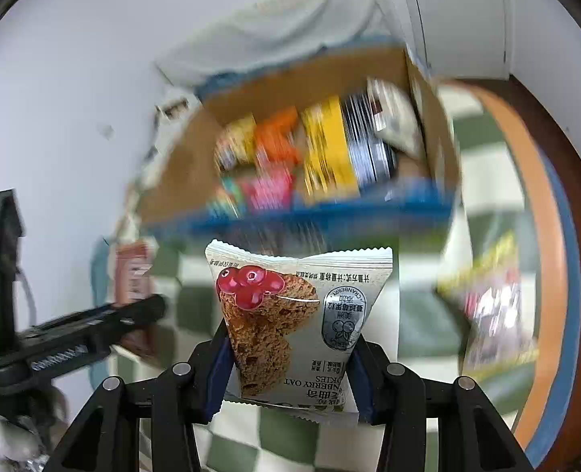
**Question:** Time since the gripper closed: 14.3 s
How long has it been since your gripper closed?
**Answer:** It has been 14.3 seconds since my gripper closed.

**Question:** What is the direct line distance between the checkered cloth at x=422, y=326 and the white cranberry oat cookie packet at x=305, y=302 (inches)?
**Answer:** 6.9 inches

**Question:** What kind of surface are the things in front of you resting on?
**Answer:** They are resting on a surface covered with a green and white checkered cloth.

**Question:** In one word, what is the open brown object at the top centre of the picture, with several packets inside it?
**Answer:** Box

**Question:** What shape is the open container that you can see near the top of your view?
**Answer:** The open container is rectangular.

